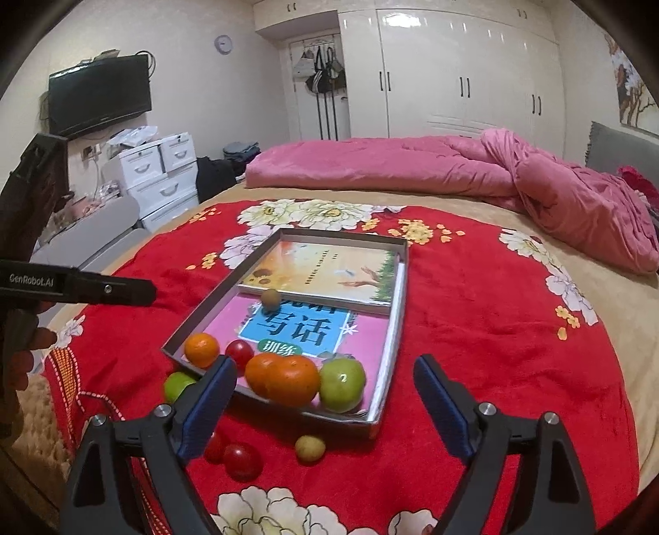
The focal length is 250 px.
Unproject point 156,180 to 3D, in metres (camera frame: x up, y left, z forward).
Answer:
(0.626, 0.992, 1.124)

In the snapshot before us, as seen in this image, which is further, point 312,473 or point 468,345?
point 468,345

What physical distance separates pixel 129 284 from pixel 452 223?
50.4 cm

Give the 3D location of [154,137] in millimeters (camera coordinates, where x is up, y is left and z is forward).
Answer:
(897, 1027, 1042)

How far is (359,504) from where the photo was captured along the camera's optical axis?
130 mm

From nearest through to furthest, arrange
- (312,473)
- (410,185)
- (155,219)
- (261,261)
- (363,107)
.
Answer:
(312,473) → (261,261) → (410,185) → (155,219) → (363,107)

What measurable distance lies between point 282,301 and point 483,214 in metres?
0.541

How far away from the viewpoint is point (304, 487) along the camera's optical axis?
0.147 meters

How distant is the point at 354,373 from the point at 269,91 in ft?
11.053

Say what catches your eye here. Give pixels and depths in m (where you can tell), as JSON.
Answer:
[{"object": "rumpled pink duvet", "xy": [494, 173], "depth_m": 0.573}, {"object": "small brown fruit", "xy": [270, 298], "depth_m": 0.296}, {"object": "red tomato", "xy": [240, 351], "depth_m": 0.227}, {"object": "shallow grey tray", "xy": [401, 288]}, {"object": "green fruit", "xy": [341, 384], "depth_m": 0.178}, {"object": "small yellowish fruit", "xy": [309, 448], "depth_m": 0.162}]

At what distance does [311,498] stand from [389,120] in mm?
2781

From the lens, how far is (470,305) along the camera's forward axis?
27.5 centimetres

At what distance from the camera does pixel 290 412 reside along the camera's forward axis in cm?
17.3

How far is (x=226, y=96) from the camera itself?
70.62 inches

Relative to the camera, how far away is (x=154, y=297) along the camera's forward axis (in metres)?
0.145

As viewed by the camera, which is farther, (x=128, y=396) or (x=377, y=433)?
(x=128, y=396)

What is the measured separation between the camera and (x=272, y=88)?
2391mm

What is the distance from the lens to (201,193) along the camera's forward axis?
1.459 metres
